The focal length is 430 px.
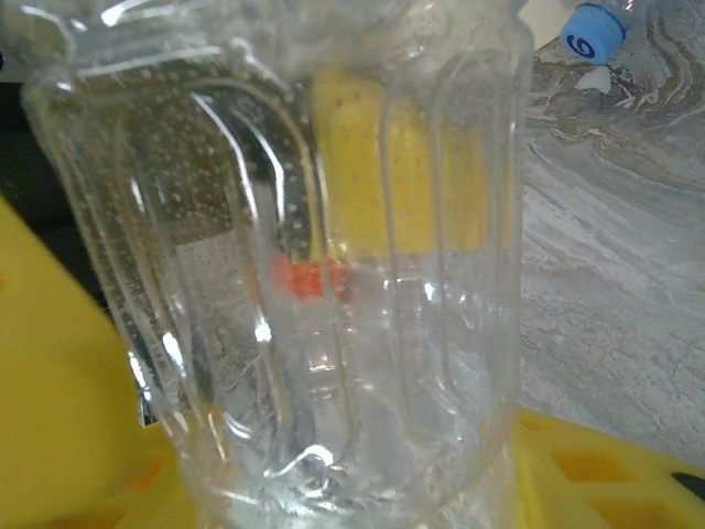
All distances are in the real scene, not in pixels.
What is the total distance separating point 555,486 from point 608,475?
1.4 cm

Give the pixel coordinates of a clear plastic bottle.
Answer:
(320, 276)

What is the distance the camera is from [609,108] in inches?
10.14

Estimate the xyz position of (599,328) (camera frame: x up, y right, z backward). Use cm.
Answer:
(-3.4, 13.0, -22.6)

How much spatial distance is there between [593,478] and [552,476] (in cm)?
1.2

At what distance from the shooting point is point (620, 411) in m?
0.210

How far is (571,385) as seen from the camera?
22.7 cm

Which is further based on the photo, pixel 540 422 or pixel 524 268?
pixel 524 268

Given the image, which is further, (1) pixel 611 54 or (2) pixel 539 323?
(1) pixel 611 54

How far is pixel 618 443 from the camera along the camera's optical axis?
0.071m

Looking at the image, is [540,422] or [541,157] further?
[541,157]

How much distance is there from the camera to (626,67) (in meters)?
0.259

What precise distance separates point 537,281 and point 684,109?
121 millimetres

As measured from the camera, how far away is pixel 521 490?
0.069 m

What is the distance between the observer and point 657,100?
0.242m

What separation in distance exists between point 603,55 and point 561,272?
12.6 centimetres

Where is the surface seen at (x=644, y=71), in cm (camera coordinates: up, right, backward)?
(11.5, 17.2, -25.1)

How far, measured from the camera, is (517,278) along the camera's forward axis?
0.265 m
